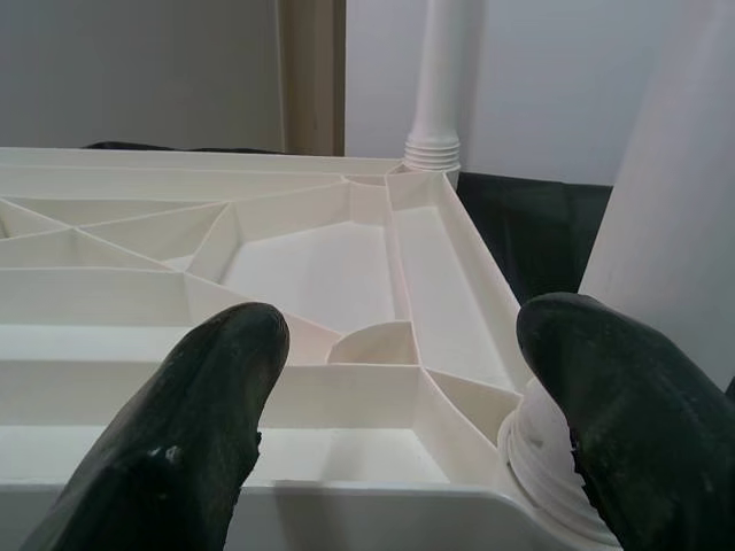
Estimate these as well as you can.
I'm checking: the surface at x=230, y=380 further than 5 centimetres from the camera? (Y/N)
Y
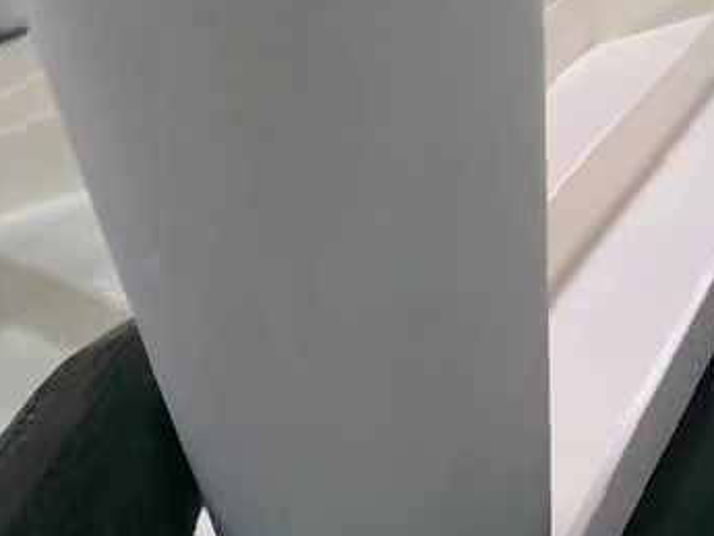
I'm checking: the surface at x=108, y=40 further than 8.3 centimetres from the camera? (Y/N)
N
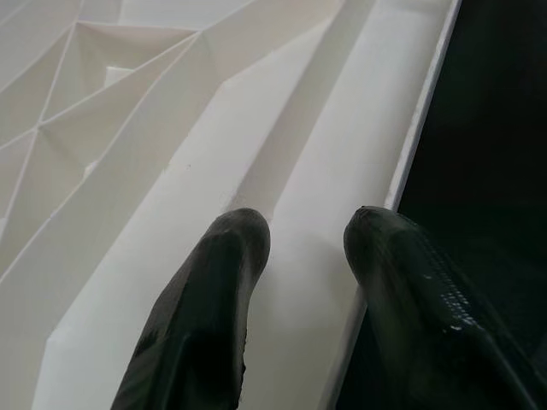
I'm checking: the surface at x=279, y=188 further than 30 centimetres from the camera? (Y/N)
N
